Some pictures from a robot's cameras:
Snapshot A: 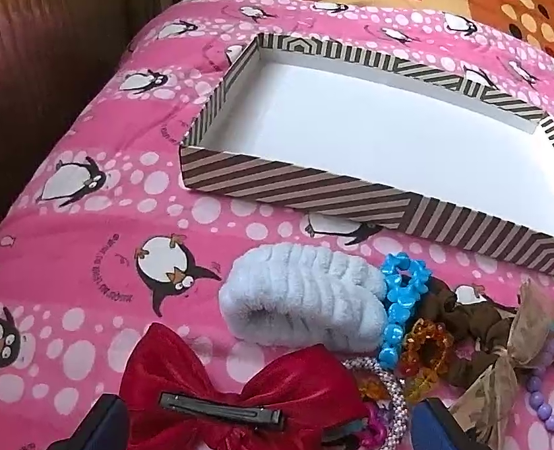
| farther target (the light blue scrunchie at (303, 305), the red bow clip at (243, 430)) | the light blue scrunchie |
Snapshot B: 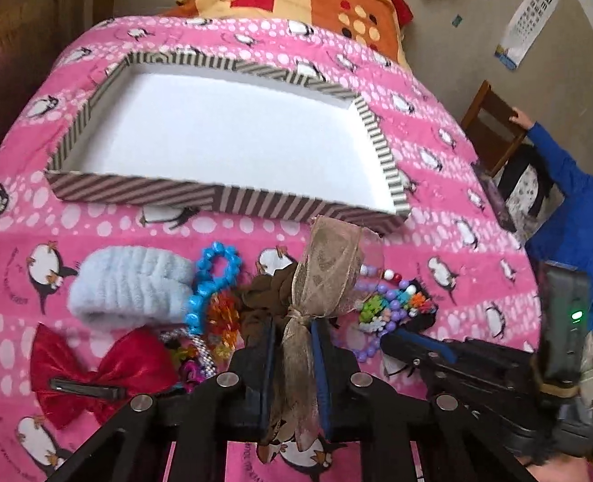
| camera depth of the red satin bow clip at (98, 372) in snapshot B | 5 in |
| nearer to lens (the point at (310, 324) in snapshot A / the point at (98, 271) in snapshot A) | the point at (310, 324) in snapshot A |
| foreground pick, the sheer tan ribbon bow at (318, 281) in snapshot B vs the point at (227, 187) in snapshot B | the sheer tan ribbon bow at (318, 281) in snapshot B |
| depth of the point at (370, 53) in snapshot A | 15 in |
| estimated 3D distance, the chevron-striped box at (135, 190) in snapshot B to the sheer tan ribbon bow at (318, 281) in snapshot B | 6 in |
